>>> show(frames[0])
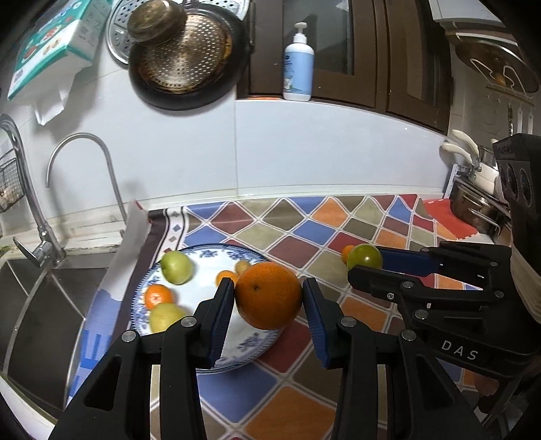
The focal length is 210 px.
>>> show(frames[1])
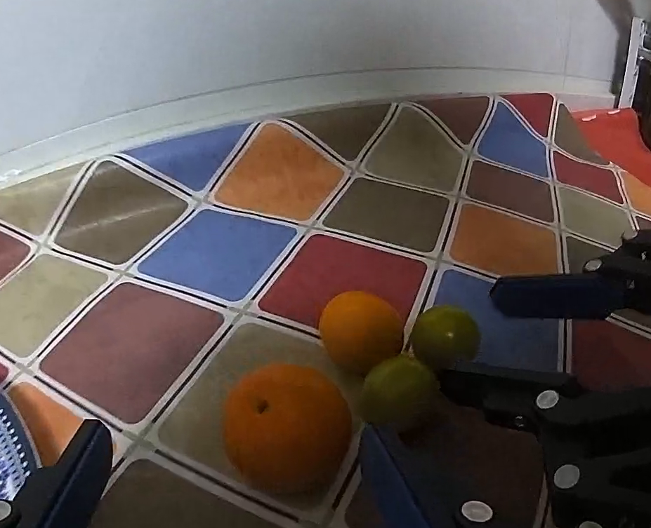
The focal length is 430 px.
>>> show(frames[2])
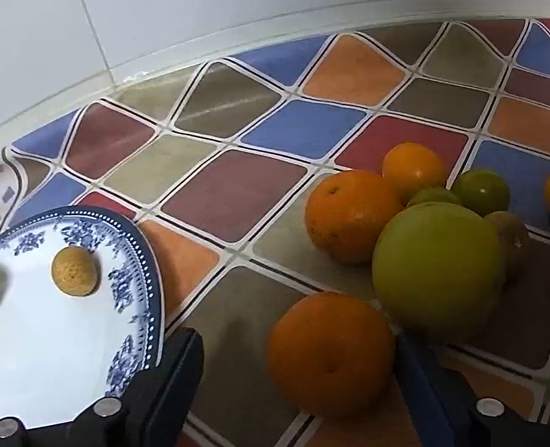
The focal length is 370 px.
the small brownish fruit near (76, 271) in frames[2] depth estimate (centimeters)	17
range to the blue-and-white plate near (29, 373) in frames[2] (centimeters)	15
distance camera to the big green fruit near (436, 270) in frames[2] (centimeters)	11
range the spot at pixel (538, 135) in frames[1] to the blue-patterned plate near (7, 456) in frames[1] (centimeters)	46
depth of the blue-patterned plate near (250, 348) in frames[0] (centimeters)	20
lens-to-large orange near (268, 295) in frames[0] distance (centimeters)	11
